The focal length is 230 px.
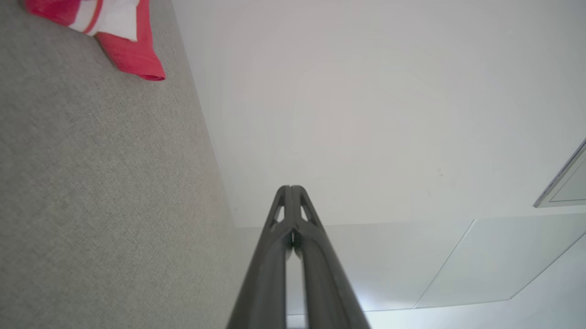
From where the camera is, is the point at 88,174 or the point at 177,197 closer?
the point at 88,174

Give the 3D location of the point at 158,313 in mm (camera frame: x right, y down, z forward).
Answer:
(-140, 167, 230)

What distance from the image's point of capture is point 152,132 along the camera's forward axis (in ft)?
0.756

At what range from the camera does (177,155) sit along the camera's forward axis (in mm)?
281

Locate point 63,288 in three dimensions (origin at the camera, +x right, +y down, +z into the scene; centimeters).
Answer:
(-14.7, 8.6, 13.6)

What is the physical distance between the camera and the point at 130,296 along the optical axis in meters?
0.192

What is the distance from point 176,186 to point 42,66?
17.4 centimetres

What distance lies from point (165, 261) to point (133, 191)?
0.313 feet

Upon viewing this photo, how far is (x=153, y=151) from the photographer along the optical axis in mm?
230

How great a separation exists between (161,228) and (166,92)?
0.156 m

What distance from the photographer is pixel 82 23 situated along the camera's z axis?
0.140 meters

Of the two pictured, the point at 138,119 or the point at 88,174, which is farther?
the point at 138,119

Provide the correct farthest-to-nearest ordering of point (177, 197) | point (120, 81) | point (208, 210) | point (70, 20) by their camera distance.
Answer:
point (208, 210) → point (177, 197) → point (120, 81) → point (70, 20)

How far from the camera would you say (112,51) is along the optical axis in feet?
0.553

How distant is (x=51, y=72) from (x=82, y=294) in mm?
151

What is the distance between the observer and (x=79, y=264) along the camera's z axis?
0.147 meters

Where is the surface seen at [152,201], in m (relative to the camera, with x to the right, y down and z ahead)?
(-0.139, 0.046, 0.224)

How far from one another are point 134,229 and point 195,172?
0.140m

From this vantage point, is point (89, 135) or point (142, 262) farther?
point (142, 262)

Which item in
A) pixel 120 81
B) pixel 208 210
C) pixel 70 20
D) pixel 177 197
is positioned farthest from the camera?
pixel 208 210

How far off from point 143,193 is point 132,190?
15 mm

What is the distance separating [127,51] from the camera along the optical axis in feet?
0.574

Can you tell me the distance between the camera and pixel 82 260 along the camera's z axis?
149 millimetres
